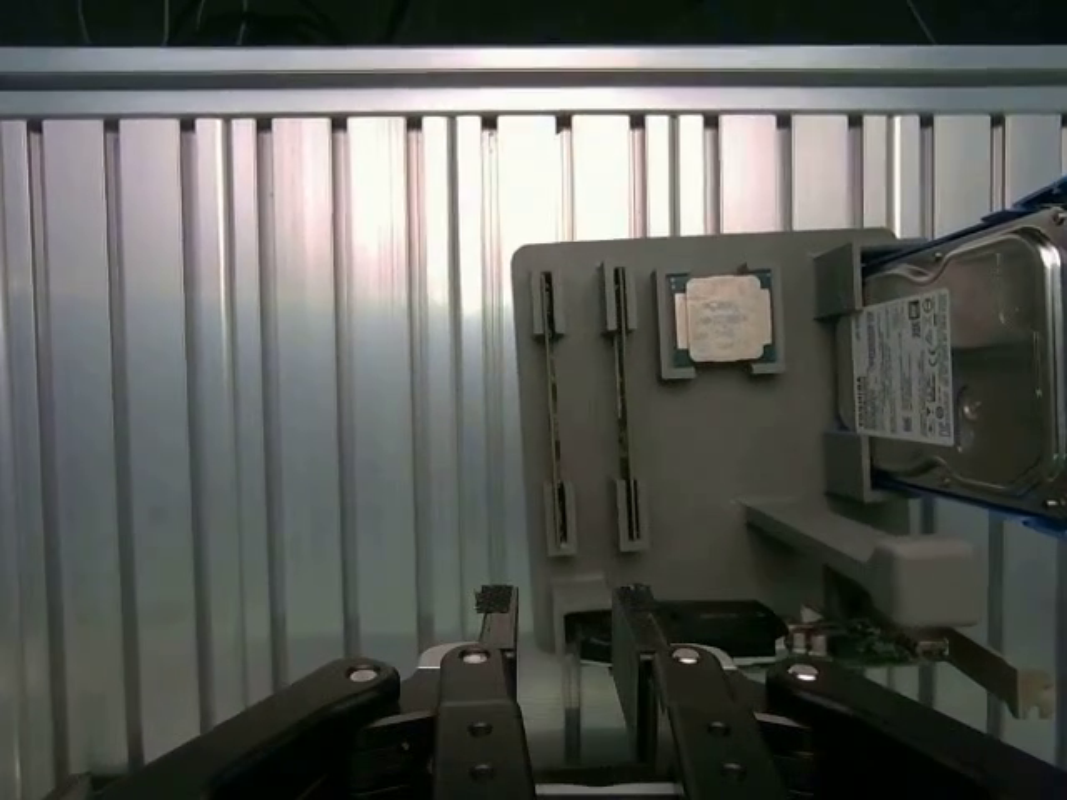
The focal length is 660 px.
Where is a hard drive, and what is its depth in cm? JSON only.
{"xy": [961, 412], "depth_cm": 24.9}
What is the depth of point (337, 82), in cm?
34.9
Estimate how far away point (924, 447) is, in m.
0.272
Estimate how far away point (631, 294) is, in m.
0.323
